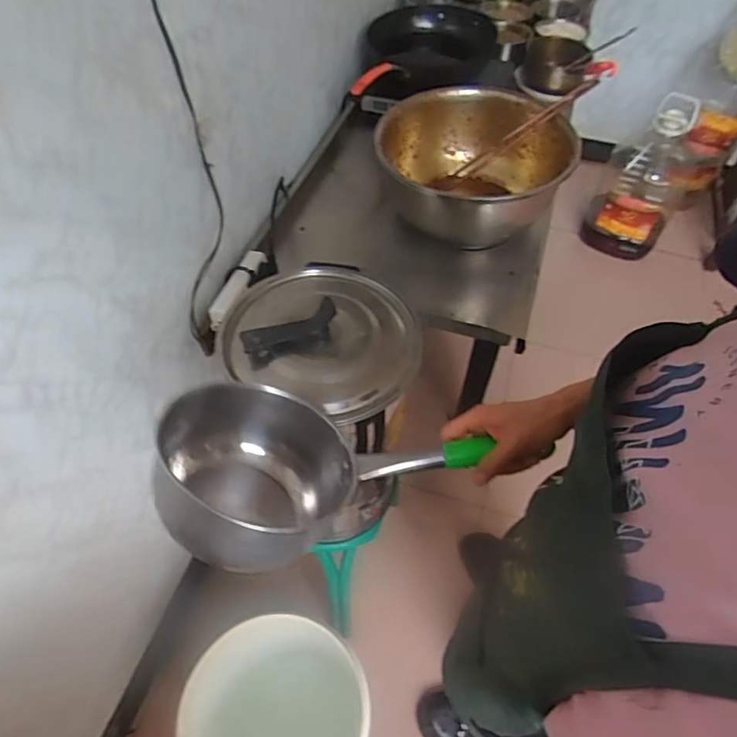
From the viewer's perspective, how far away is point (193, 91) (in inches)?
30.50

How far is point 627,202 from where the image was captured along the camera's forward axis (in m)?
1.751

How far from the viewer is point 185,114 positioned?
0.758m

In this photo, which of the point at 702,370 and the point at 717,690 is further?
the point at 702,370

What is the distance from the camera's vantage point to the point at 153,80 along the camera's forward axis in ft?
2.239

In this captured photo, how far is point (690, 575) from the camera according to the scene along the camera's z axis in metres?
0.224

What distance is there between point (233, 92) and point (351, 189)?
1.270 ft

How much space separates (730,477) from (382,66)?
1.130 m

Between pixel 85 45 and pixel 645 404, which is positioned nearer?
pixel 645 404

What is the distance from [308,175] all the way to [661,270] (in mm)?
1347

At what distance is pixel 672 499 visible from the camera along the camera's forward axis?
0.248m

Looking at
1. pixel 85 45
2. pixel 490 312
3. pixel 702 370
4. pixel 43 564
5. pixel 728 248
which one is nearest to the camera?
pixel 702 370

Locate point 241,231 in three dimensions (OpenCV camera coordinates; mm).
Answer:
(-238, -255, 1008)

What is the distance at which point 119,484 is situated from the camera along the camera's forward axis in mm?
862

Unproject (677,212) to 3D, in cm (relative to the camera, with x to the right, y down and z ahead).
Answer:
(112.3, -56.7, 196.1)

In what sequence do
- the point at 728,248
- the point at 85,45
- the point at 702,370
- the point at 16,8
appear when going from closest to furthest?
the point at 702,370 → the point at 16,8 → the point at 85,45 → the point at 728,248

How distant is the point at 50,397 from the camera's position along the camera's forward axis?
662 millimetres

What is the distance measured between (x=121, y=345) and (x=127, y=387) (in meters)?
0.071

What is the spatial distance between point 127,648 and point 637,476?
1.065 metres

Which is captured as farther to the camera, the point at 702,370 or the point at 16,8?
the point at 16,8

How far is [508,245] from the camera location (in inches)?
41.94

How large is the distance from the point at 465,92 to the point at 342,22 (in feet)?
1.163

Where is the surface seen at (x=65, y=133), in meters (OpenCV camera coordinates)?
(-0.326, -0.254, 0.582)
